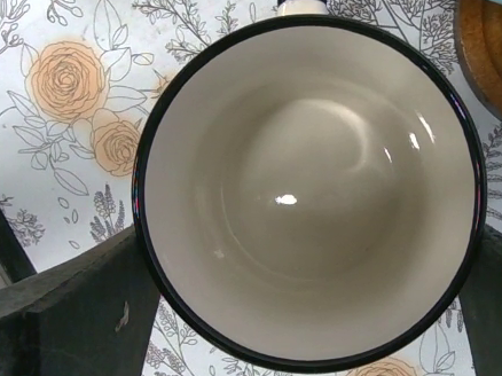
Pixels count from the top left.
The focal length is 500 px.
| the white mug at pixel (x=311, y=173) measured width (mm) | 89 |
